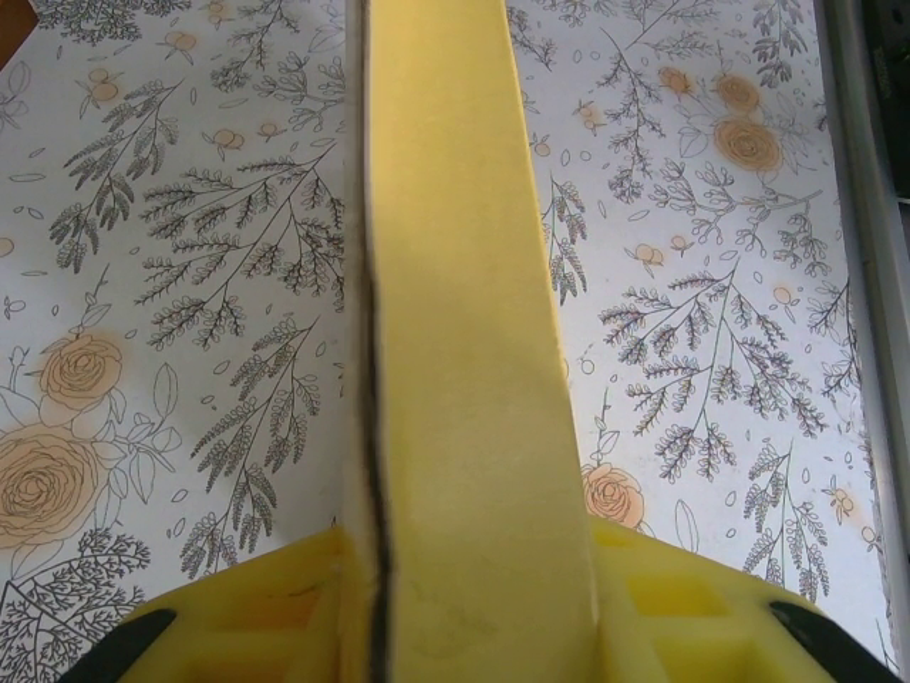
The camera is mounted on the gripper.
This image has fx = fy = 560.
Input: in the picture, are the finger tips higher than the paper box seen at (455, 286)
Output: no
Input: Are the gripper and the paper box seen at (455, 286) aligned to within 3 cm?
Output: no
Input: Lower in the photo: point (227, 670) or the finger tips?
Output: point (227, 670)
